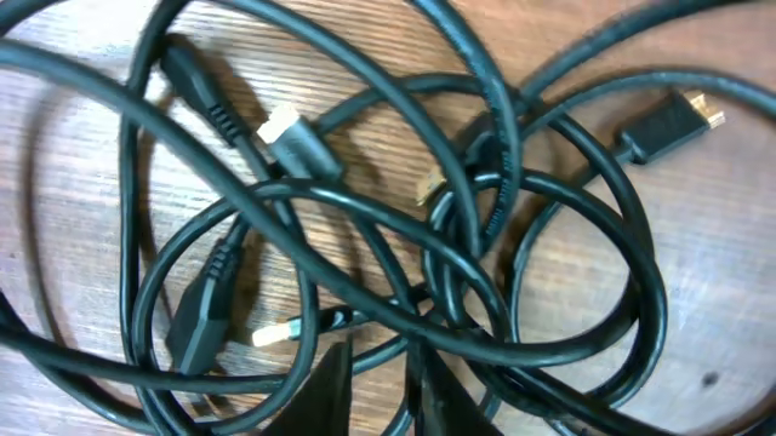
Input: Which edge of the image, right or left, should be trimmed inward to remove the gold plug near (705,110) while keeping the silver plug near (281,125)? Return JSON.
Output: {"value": "right"}
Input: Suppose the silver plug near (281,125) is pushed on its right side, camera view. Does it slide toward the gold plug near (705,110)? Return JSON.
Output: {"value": "no"}
